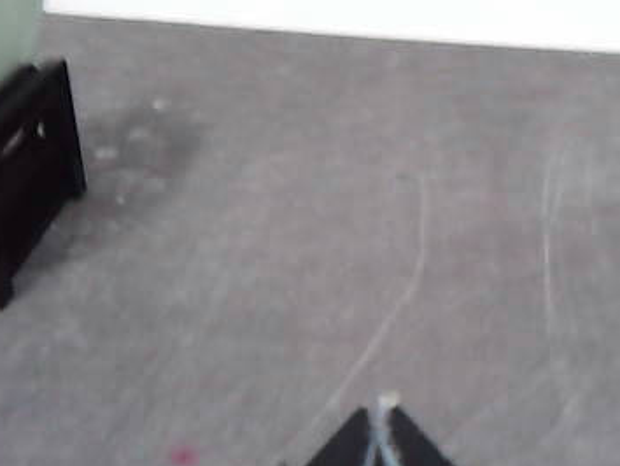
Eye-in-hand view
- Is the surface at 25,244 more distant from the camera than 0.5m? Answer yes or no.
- no
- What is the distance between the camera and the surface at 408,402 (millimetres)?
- 321mm.
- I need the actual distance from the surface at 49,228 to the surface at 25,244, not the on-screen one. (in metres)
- About 0.032m apart.
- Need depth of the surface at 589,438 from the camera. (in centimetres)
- Maybe 30.4cm.
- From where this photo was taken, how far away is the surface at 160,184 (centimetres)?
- About 47.2cm from the camera.
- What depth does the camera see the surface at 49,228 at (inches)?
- The surface at 49,228 sits about 16.9in away.
